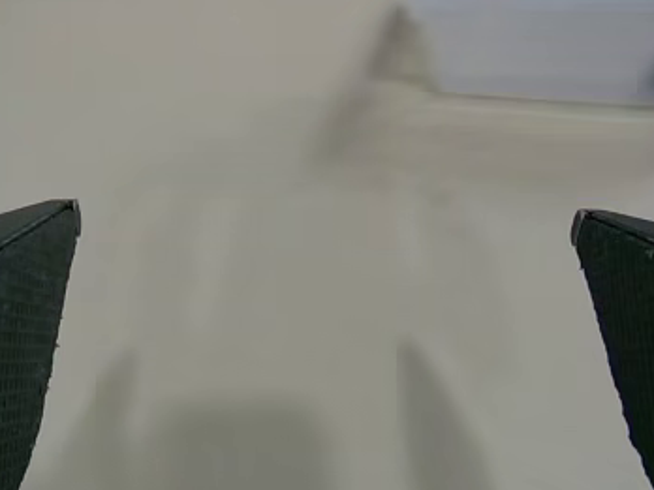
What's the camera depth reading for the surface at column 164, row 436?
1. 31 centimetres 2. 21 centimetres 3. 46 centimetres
2
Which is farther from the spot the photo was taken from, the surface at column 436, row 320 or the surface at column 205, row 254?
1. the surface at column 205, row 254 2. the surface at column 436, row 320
1
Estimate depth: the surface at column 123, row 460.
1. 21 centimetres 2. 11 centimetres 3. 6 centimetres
1
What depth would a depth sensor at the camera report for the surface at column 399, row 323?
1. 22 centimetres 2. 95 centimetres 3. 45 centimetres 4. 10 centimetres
1
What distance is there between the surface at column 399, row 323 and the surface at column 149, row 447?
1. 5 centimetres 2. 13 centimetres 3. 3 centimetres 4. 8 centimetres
4
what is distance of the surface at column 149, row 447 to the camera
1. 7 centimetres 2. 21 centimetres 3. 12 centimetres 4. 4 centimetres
2
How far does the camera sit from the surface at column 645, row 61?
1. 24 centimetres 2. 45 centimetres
1
